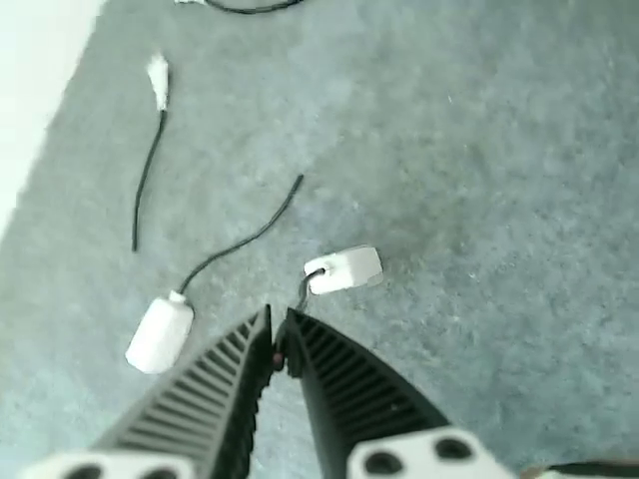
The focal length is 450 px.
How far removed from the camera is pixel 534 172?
259 mm

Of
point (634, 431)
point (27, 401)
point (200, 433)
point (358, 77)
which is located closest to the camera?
point (200, 433)

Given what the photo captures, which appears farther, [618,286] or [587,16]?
[587,16]

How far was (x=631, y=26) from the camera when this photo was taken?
251mm

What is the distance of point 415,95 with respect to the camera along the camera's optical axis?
0.299 m

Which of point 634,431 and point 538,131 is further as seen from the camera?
point 538,131

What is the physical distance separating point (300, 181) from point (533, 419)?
0.205 m

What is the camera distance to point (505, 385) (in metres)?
0.244

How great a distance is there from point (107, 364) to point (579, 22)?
0.410 m

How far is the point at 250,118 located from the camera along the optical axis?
35.6cm

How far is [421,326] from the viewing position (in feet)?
0.879

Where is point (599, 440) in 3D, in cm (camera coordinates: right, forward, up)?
(13.8, 22.1, -9.9)

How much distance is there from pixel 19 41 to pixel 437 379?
466 mm

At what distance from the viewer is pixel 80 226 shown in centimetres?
41.7

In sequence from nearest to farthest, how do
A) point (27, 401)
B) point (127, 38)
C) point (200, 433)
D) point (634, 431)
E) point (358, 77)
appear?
point (200, 433) < point (634, 431) < point (358, 77) < point (27, 401) < point (127, 38)

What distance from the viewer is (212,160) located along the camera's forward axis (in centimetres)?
36.5

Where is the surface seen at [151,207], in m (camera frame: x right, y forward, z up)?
(-0.142, 0.384, 0.028)

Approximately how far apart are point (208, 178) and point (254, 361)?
279 millimetres

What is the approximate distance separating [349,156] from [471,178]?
3.27 inches

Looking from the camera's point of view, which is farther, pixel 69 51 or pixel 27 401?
pixel 69 51

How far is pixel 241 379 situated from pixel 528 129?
0.239 meters

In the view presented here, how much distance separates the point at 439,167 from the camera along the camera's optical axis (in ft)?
0.927

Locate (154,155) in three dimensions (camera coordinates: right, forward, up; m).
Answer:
(-0.143, 0.395, 0.074)
